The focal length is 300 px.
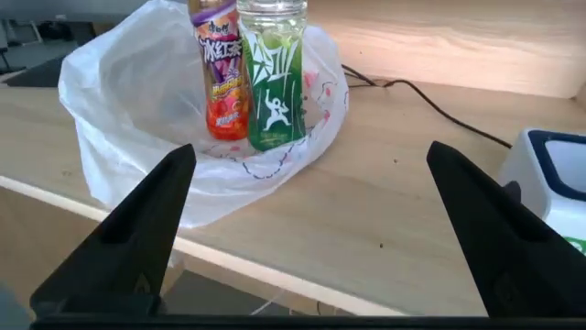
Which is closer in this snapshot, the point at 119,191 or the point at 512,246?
the point at 512,246

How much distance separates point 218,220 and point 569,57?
656 millimetres

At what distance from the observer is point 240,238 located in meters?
0.290

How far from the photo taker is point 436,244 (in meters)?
0.292

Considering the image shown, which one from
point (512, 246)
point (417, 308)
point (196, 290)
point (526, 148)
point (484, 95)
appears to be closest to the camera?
point (512, 246)

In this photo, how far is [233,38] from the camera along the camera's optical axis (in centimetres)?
36.2

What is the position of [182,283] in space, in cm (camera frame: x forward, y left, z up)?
(106.9, 38.9, -42.5)

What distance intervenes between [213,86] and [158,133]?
0.368ft

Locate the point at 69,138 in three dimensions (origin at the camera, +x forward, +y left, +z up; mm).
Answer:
(451, 334, 36)

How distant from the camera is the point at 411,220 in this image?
31.7 cm

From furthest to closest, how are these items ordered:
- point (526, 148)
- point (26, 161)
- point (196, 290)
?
1. point (196, 290)
2. point (26, 161)
3. point (526, 148)

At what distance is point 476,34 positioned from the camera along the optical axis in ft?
1.873

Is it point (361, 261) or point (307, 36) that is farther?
point (307, 36)

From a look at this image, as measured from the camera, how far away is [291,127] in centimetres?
36.9

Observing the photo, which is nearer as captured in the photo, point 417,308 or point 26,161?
point 417,308

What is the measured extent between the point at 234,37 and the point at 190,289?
96.2 cm

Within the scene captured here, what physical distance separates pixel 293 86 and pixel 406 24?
39.2cm

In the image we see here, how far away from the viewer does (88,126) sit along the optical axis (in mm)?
316

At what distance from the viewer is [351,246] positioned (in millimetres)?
288

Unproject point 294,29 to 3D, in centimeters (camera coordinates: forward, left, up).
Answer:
(30.2, -0.2, 13.3)

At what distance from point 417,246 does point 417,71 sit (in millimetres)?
467

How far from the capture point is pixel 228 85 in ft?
1.303

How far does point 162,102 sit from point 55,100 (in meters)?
0.262
